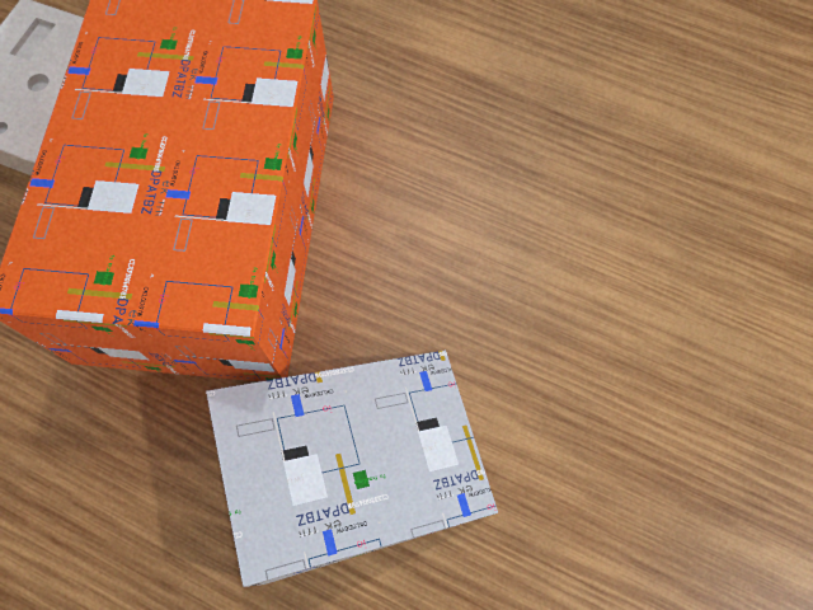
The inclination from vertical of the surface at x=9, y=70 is 90°.
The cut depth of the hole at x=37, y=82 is 0.5 centimetres.
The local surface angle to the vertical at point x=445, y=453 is 70°.
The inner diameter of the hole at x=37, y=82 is 1.1 centimetres.
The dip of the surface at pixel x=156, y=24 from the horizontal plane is 0°.
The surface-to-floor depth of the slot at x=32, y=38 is 0.4 centimetres.
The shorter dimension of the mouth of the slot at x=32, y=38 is 1.3 centimetres.
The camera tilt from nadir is 21°.
